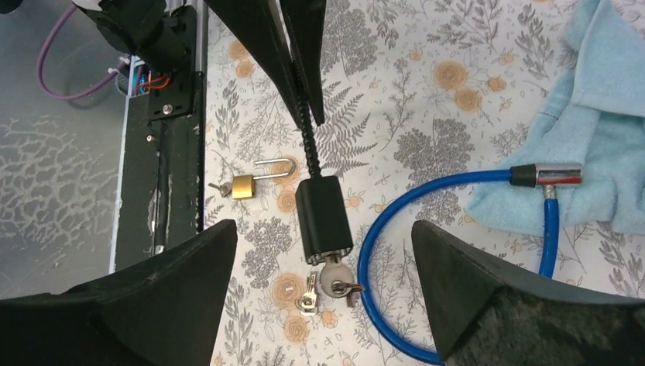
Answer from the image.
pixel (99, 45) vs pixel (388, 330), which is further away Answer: pixel (99, 45)
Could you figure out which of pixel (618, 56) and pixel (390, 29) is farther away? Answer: pixel (390, 29)
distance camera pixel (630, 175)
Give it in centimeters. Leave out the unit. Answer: 30.1
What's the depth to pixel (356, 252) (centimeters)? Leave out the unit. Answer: 37.8
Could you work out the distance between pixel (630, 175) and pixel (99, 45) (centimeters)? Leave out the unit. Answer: 75.4
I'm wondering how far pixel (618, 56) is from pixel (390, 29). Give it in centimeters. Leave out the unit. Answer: 25.3
